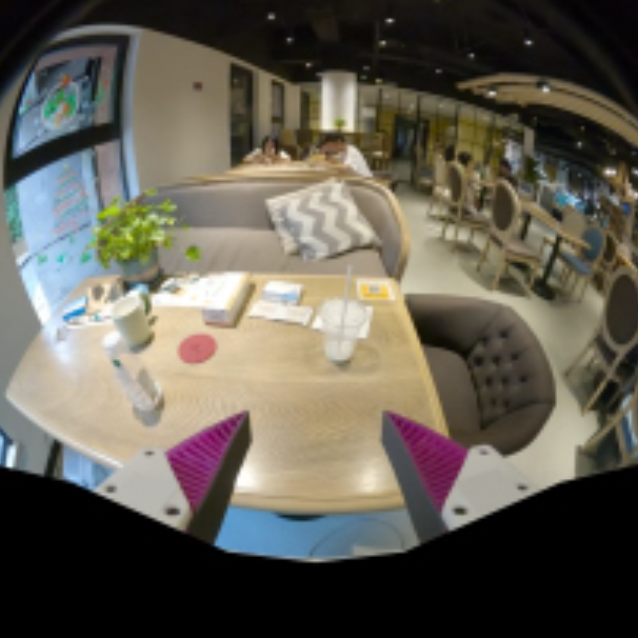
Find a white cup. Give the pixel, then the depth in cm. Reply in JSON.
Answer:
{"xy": [342, 333], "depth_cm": 50.4}

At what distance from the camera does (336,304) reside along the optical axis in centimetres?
51.8

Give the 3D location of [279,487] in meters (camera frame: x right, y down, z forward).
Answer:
(-0.057, 0.246, 0.345)

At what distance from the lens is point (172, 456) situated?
95mm

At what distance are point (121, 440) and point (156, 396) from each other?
0.387 ft

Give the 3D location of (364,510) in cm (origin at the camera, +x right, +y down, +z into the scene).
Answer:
(6.7, 27.8, 32.6)

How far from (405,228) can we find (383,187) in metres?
0.409

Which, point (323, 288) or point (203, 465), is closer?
point (203, 465)

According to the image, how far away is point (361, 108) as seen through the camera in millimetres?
4673

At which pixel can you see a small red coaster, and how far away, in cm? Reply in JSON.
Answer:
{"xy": [197, 349], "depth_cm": 55.7}

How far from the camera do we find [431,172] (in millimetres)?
5229

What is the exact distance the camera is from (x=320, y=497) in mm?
335

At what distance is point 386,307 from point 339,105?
512.1 cm

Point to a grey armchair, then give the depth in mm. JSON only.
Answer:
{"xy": [487, 364], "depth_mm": 788}

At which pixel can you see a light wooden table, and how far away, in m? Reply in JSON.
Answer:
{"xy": [279, 402], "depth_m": 0.467}

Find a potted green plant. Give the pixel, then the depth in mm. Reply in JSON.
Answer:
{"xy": [137, 238], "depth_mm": 628}

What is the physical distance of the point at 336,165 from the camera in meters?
2.447

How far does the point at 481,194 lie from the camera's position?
11.016 ft

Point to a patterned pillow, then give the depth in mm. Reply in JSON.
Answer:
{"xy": [320, 219], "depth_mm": 1327}

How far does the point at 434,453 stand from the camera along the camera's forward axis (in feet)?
0.339

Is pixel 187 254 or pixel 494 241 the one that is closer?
pixel 187 254

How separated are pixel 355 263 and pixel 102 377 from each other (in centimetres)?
113.6

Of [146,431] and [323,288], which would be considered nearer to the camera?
[146,431]
